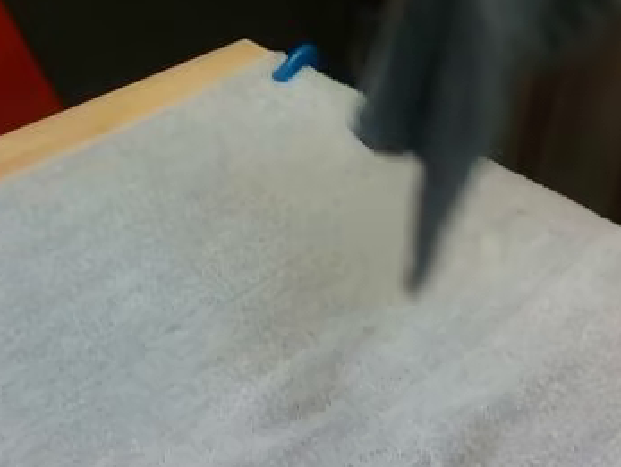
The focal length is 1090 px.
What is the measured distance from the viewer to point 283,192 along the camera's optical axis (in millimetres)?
633

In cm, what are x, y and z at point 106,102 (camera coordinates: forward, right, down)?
(69.7, -12.9, -8.2)

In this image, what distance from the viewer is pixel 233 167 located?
2.133 ft

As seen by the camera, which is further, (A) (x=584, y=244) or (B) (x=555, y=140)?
(B) (x=555, y=140)

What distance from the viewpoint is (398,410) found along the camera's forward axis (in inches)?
19.94

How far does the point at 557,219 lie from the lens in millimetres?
623

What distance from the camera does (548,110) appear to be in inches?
42.22

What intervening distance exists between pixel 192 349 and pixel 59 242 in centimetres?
10.9

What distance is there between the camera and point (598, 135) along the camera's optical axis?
1.048 m

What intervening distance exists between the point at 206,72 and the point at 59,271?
21.3 centimetres

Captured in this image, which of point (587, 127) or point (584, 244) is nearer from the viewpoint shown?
point (584, 244)

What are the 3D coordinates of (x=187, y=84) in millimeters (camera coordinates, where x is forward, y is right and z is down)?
(719, -80, -97)

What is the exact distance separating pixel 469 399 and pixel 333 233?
0.453 ft

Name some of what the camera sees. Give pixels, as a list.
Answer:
- lifted towel (485, 9)

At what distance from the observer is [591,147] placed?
1059 mm

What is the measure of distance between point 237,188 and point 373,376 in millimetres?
164

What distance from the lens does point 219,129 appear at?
680mm
